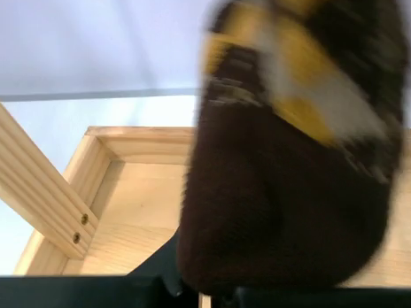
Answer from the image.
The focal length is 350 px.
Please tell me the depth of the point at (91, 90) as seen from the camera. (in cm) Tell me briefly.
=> Its depth is about 55.8 cm.
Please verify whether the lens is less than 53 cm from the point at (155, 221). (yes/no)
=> yes
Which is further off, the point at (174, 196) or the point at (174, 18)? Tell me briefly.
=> It's the point at (174, 18).
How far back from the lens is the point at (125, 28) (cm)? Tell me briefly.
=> Approximately 46.4 cm.
